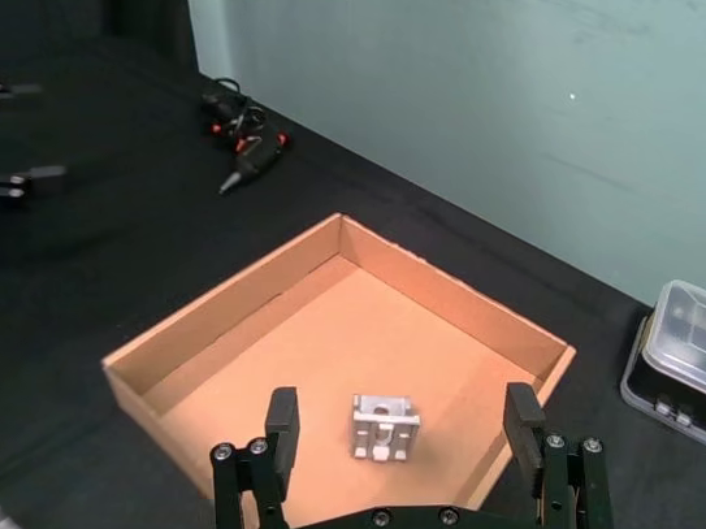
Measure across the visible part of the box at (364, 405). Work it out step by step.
Physical span ≈ 20.3 cm
Endpoints: (188, 305), (495, 480)
Span in the image = √((495 - 188)² + (480 - 305)²) = 353 px
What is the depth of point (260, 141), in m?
0.518
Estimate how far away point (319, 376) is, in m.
0.334
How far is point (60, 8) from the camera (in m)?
0.754
